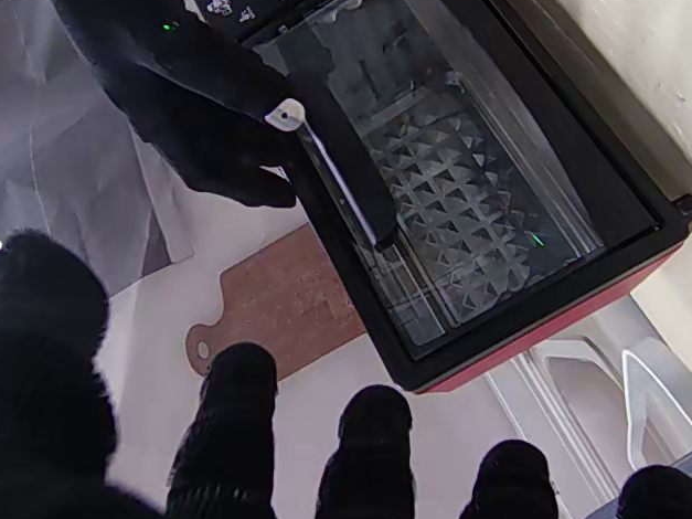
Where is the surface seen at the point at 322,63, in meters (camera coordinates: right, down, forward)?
(-0.015, -0.129, 0.391)

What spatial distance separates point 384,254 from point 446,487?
1.182ft

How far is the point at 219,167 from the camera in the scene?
0.985ft

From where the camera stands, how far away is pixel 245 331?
70.3 cm

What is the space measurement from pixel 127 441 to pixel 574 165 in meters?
0.630

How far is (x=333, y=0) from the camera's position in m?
0.397

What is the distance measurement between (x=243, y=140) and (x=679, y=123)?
24.0 centimetres

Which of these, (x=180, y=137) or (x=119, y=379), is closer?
(x=180, y=137)

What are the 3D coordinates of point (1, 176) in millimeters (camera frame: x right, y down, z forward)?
(-526, -129, 940)

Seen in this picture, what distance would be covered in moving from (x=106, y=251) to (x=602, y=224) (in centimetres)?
66.6

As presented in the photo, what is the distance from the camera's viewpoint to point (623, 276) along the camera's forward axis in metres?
0.305

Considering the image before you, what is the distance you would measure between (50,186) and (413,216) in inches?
27.62

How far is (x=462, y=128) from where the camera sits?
35.1 centimetres

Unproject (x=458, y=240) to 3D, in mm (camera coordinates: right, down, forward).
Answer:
(64, -11, 337)

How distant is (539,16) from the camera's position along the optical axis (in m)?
0.419

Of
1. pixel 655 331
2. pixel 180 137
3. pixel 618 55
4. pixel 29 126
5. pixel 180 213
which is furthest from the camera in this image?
pixel 29 126

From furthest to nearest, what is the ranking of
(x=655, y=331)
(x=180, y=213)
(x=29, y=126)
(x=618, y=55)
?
(x=29, y=126), (x=180, y=213), (x=655, y=331), (x=618, y=55)

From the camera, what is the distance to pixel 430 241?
341 millimetres

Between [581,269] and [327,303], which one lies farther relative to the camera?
[327,303]

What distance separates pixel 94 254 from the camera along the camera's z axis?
0.816 metres

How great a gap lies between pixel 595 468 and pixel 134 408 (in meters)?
0.522

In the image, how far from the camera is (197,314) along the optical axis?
73.3 centimetres

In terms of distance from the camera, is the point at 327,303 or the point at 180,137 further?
the point at 327,303
